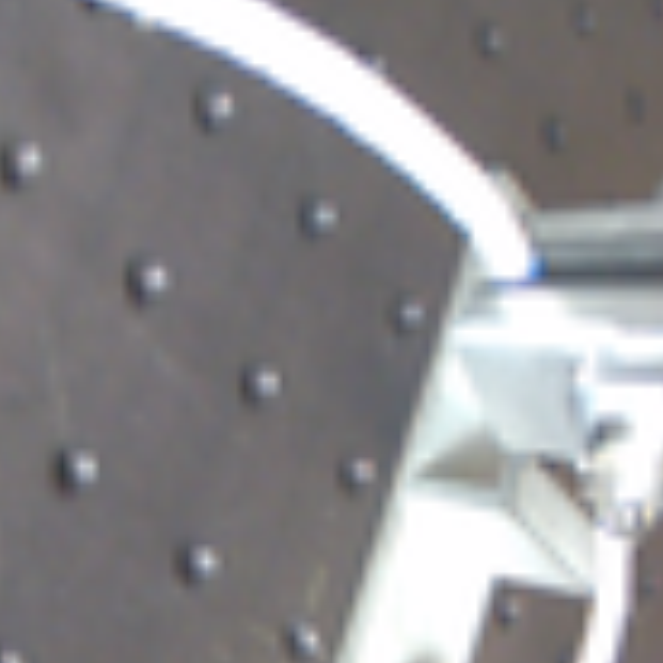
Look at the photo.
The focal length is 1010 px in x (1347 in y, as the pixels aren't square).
From the viewpoint of this photo, the black perforated metal board @ (24, 437) is 14 centimetres away.
The photo places the surface at (264, 456) at a depth of 17 centimetres.
distance from the black perforated metal board @ (24, 437) to the surface at (235, 514) is roughly 4 centimetres
